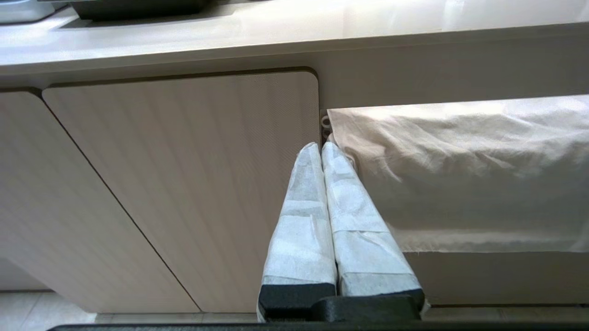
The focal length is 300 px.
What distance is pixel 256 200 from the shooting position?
22.86 inches

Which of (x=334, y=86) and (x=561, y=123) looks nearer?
(x=334, y=86)

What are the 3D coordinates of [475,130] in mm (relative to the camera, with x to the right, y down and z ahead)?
(420, -91, 695)

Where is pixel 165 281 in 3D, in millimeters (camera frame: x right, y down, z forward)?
(-371, 318, 843)

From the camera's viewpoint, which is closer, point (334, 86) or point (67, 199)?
point (334, 86)

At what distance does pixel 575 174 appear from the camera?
0.66m

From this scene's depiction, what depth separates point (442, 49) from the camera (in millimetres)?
383

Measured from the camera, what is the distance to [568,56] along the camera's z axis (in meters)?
0.39

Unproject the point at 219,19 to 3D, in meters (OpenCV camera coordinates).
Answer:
(-0.122, -0.238, 0.473)

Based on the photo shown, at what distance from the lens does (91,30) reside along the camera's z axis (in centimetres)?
48.8

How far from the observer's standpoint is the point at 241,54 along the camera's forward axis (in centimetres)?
38.9

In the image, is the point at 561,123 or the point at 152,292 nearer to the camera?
the point at 561,123

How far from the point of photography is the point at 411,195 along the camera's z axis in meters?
0.71

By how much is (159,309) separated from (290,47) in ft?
3.25

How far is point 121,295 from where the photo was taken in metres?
0.93

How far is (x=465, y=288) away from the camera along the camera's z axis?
86.3 centimetres

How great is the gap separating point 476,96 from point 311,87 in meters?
0.24

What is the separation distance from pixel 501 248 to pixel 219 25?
763 mm

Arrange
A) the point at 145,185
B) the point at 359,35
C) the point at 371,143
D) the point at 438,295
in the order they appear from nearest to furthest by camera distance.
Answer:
the point at 359,35, the point at 145,185, the point at 371,143, the point at 438,295

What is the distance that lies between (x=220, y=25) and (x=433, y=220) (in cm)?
62.6

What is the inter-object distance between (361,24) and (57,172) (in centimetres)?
58.3

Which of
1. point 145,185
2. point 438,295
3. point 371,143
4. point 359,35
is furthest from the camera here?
point 438,295

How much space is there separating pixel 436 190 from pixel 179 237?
0.61m
